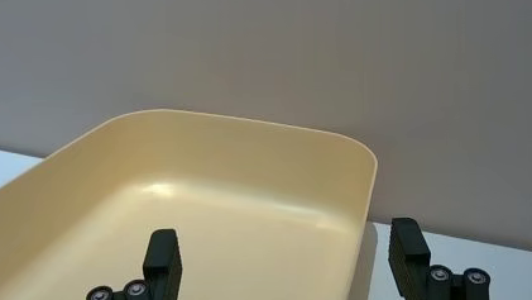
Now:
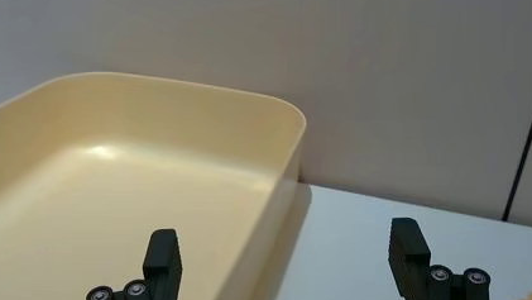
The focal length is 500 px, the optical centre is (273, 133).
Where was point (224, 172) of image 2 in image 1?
[286, 210]
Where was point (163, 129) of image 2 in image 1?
[222, 167]
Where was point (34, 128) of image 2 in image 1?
[97, 167]
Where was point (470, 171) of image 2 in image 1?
out of view
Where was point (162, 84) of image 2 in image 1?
[223, 121]
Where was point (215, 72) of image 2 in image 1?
[278, 109]
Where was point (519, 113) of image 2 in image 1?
out of view
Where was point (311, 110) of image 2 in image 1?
[377, 147]
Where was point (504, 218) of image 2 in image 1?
out of view
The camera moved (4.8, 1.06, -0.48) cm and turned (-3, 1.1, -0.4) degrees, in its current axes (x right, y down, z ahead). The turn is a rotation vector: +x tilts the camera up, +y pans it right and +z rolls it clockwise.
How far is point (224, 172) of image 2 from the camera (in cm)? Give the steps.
Same point in image 1: (286, 210)
Lens distortion: small
Corrected for the turn = (286, 210) rotated by (3, -1.1, 0.4) degrees = (276, 183)
Shift in x = 276 - 224 = 52 px
Pixels from centre = 276 - 273 = 3 px
Depth = (focal length * move right - pixels from centre * move ahead) / shift = (500 * 4.8 - 3 * (-0.48)) / 52 = (2400 - (-1.44)) / 52 = 2401.44 / 52 = 46.2 cm
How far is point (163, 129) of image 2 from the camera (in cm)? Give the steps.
Same point in image 1: (222, 167)
Lens distortion: small
Corrected for the turn = (222, 167) rotated by (3, -1.1, 0.4) degrees = (212, 140)
Shift in x = 212 - 163 = 49 px
Pixels from centre = 212 - 273 = -61 px
Depth = (focal length * move right - pixels from centre * move ahead) / shift = (500 * 4.8 - (-61) * (-0.48)) / 49 = (2400 - 29.28) / 49 = 2370.72 / 49 = 48.4 cm
